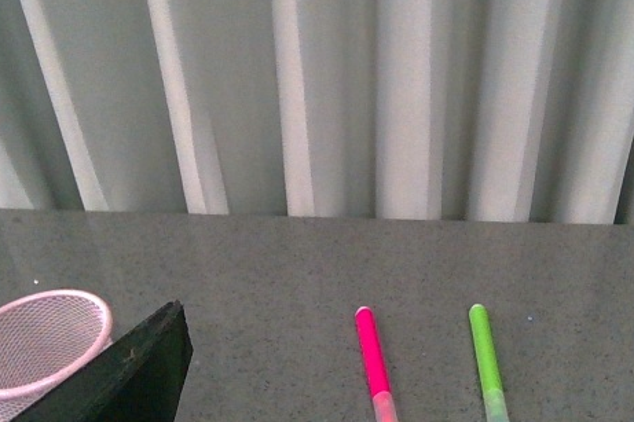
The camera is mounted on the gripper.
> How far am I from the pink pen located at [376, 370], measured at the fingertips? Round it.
approx. 0.35m
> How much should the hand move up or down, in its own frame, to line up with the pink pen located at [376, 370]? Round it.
down: 0.26m
